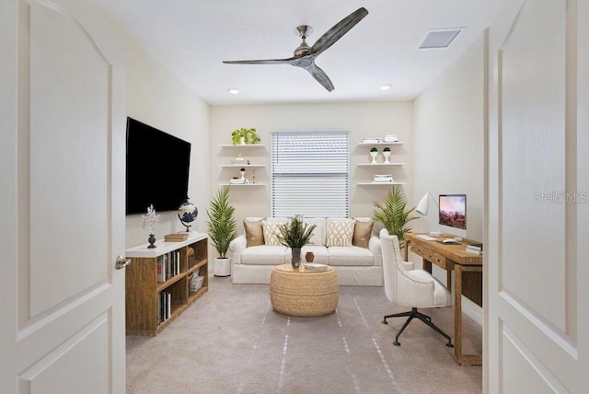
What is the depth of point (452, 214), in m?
3.424
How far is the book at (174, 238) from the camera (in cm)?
365.0
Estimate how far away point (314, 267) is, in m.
3.508
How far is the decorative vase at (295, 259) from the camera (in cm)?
359.8
